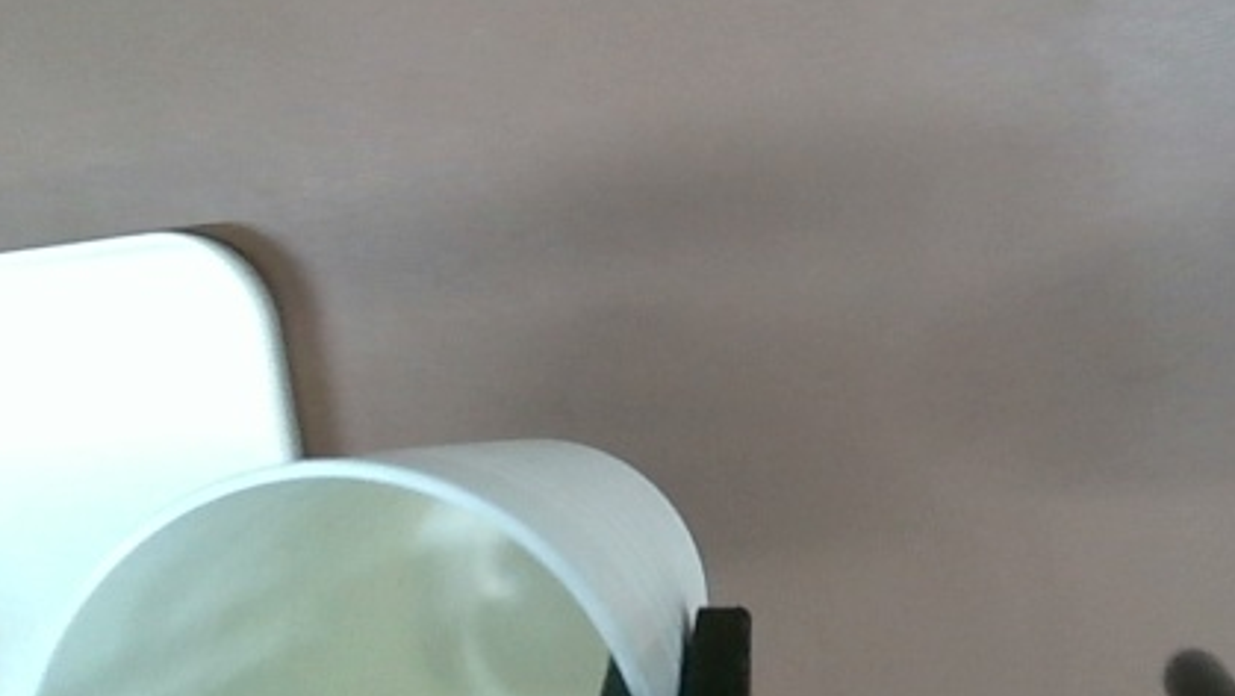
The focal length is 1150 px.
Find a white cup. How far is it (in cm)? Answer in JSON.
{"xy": [322, 617], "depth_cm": 18.0}
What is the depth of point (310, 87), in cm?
34.3
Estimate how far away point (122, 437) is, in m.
0.368
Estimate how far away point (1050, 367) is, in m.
0.313
